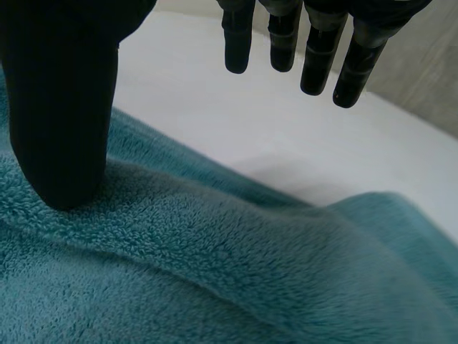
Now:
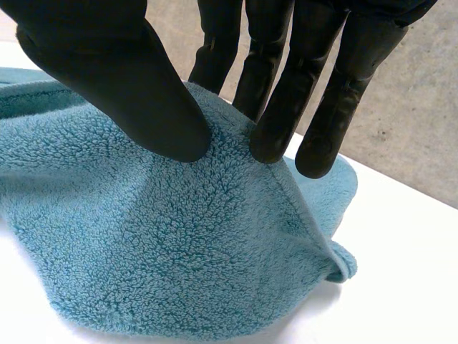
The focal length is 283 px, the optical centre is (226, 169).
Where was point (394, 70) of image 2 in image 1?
out of view
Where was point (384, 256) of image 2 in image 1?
out of view
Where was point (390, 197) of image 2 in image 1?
out of view
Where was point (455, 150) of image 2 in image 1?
out of view
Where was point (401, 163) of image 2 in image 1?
out of view
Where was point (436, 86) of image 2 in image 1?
out of view
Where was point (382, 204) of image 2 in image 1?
out of view
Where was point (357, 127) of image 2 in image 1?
out of view
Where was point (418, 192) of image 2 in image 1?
out of view
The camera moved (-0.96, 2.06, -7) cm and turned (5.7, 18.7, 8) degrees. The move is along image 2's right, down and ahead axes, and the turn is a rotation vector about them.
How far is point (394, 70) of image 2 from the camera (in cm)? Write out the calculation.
Same point in image 1: out of view, so can't triangulate
Depth by eye ≈ 54.6 cm
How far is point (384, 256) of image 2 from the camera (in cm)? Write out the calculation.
Same point in image 1: out of view, so can't triangulate
Depth by eye ≈ 39.3 cm
